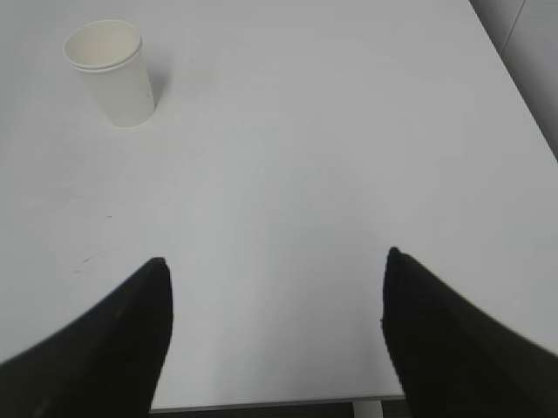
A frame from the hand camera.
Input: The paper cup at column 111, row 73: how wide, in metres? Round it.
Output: Around 0.06 m.
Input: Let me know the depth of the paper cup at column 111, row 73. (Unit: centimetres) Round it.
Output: Around 40 cm.
